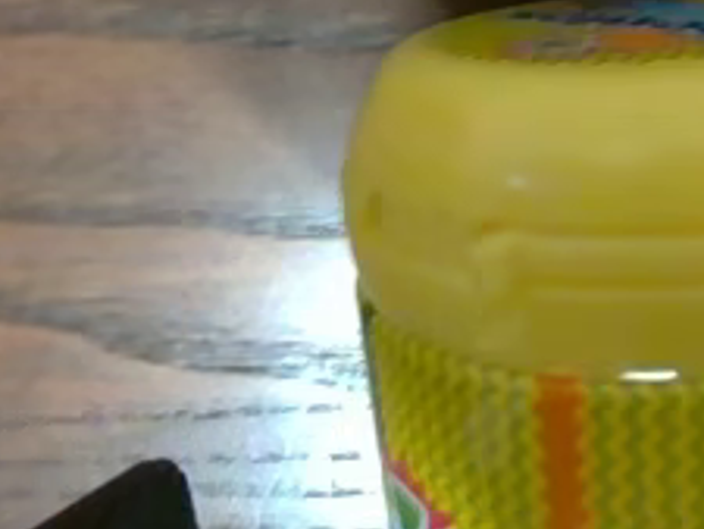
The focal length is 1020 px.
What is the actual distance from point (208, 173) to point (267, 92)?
0.014m

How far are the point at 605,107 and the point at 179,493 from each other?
5.6 centimetres

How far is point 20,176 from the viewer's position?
0.143m

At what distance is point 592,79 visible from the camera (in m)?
0.068

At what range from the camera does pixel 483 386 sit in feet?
0.239

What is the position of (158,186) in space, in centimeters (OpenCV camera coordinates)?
(-2.4, -1.0, 13.8)

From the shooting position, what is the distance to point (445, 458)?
0.077 meters

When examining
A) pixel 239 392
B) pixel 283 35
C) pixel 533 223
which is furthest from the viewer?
pixel 239 392

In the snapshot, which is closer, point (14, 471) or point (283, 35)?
point (283, 35)

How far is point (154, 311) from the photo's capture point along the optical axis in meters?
0.145

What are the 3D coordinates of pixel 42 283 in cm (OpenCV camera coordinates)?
(-4.0, 0.2, 14.8)

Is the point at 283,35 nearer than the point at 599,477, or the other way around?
the point at 599,477

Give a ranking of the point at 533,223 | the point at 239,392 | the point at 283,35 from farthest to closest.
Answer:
the point at 239,392
the point at 283,35
the point at 533,223

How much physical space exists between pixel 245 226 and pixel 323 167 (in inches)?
0.54

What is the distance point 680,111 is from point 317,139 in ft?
0.227

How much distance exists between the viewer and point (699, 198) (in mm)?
64

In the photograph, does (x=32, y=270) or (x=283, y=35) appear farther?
(x=32, y=270)

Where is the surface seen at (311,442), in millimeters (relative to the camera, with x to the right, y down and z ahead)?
(-5, 24, 146)

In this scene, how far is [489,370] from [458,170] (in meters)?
0.014

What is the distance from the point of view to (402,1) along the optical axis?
4.71 inches

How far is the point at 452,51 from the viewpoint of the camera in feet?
0.256

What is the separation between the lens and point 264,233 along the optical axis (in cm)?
13.6

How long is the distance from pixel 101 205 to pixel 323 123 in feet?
0.106
